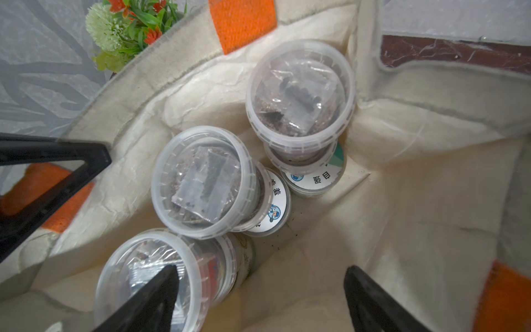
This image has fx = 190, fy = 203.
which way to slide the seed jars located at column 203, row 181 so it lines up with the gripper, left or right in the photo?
right
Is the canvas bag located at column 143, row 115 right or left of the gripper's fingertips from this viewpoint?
left
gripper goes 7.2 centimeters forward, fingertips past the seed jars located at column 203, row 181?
yes
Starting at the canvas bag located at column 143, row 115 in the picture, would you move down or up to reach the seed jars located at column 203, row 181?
down
